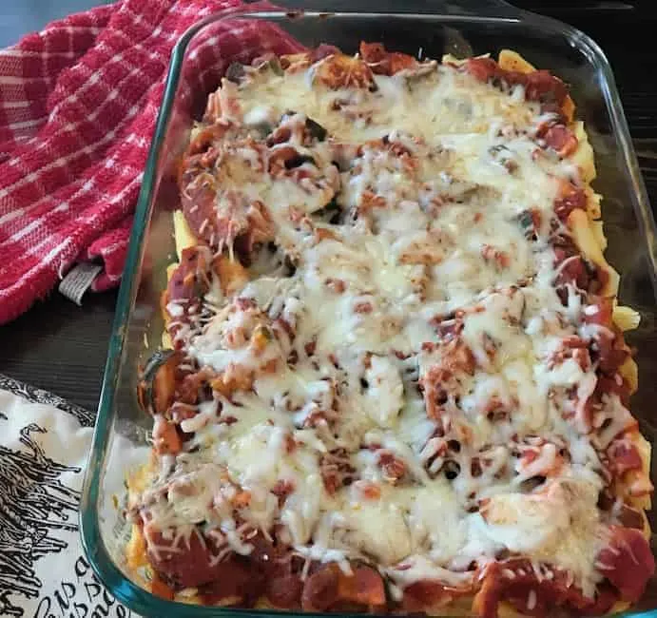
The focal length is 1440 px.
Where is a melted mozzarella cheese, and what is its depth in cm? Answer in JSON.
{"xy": [398, 340], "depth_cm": 66.9}
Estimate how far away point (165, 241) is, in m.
0.73
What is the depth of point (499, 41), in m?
0.83
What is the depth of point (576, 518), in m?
0.60
